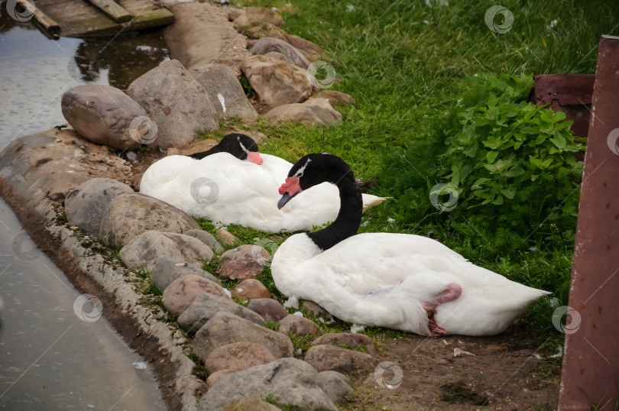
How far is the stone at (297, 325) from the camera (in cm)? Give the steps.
Edge pixels: (279, 323), (321, 329)
Real span: about 30.6 cm
Apparent span = sqrt((321 - 279)^2 + (329 - 323)^2) = 42 px
Focal length: about 690 px
Distance = focal length * real span / apparent span = 690 * 30.6 / 42 = 502.7 cm
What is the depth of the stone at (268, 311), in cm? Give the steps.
Edge pixels: (250, 299), (280, 320)
Real span: about 27.2 cm
Apparent span = sqrt((280 - 250)^2 + (320 - 299)^2) = 37 px
Distance = focal length * real span / apparent span = 690 * 27.2 / 37 = 507.2 cm
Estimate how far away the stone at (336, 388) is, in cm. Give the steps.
Edge pixels: (317, 372), (341, 400)
Real span: about 22.0 cm
Apparent span = sqrt((341 - 317)^2 + (400 - 372)^2) = 37 px
Distance = focal length * real span / apparent span = 690 * 22.0 / 37 = 410.3 cm
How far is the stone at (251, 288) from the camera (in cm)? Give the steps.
Edge pixels: (232, 295), (270, 292)
Real span: about 31.2 cm
Apparent span = sqrt((270 - 232)^2 + (295 - 292)^2) = 38 px
Distance = focal length * real span / apparent span = 690 * 31.2 / 38 = 566.5 cm
